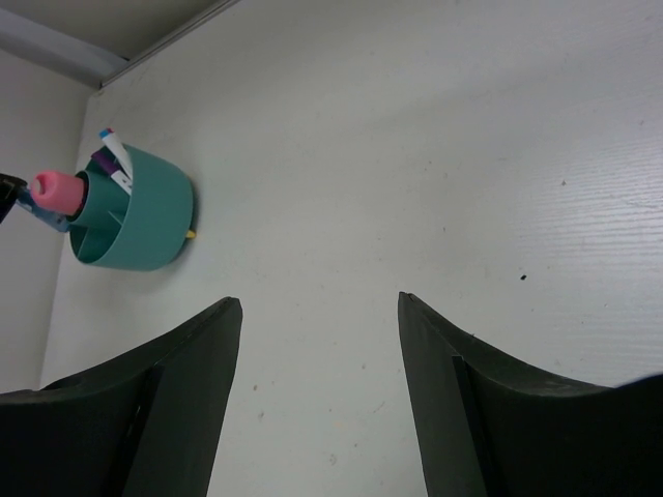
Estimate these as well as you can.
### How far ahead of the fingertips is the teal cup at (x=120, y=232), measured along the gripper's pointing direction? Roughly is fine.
208 mm

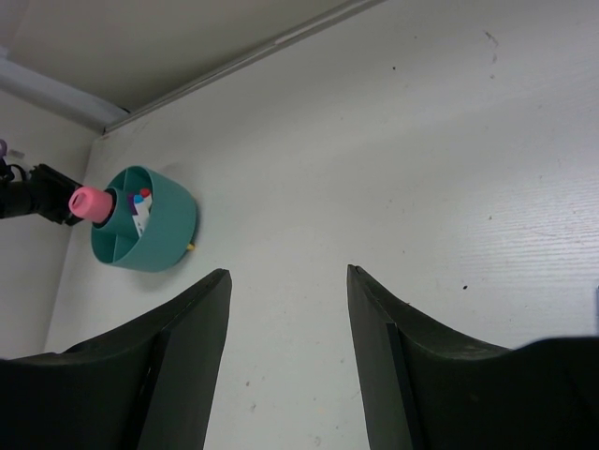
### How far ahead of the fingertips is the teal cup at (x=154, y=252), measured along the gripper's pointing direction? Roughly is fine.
208 mm

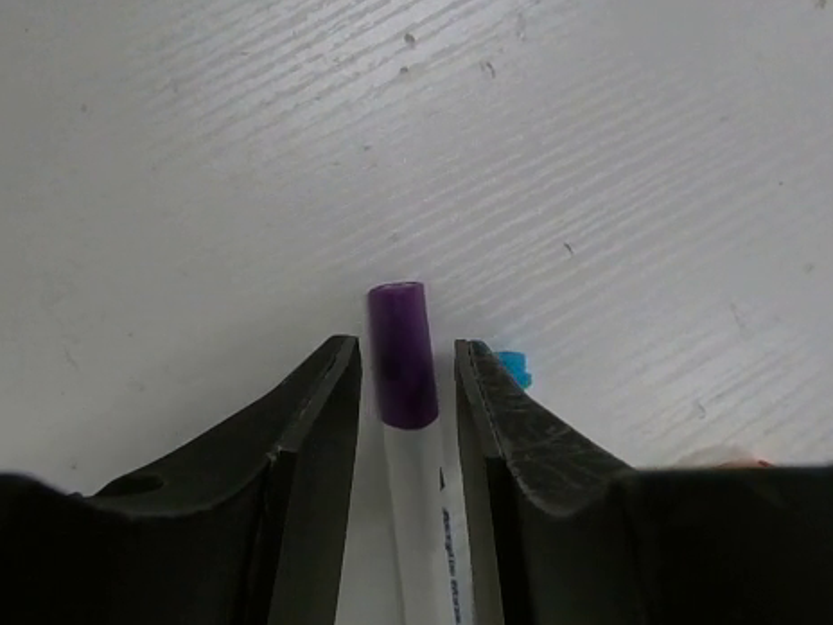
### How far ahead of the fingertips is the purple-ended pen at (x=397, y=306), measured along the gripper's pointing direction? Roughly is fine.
9 mm

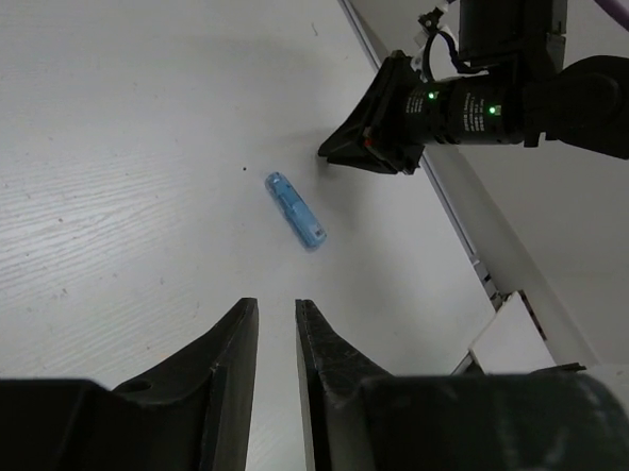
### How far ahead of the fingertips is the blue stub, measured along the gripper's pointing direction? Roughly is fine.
215 mm

